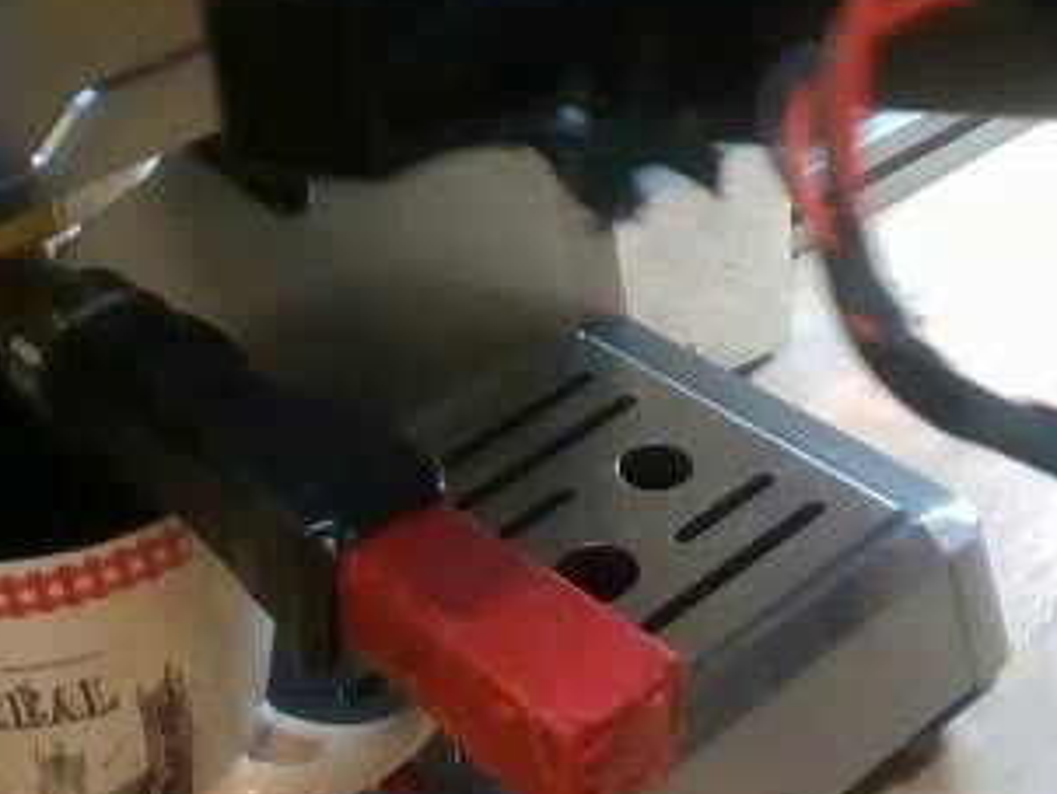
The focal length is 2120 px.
### From the camera, which is not to the right of the other, the mug or the red-ended handle?
The mug.

### If I put my fingers on the left side of the red-ended handle, from the camera's view, are they between the red-ended handle and the mug?
Yes.

